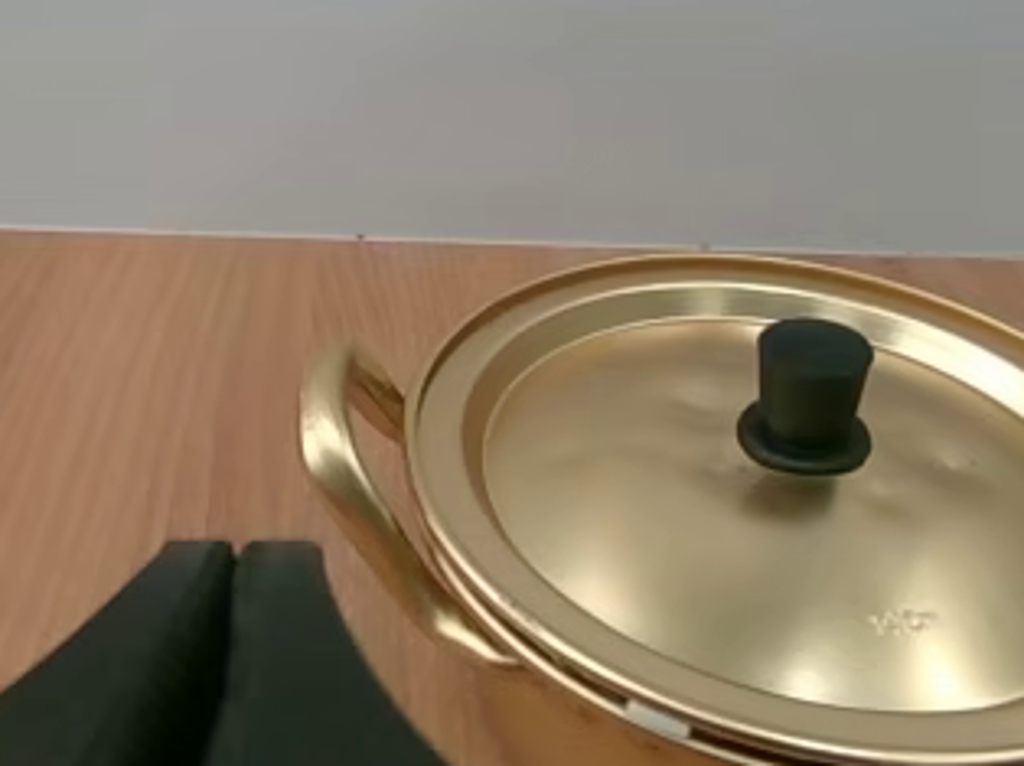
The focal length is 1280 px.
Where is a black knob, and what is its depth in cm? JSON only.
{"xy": [800, 428], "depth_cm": 26.3}
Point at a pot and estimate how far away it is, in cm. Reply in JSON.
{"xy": [816, 572], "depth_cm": 24.4}
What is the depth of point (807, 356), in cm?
26.1
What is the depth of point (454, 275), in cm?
48.7
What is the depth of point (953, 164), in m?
0.491
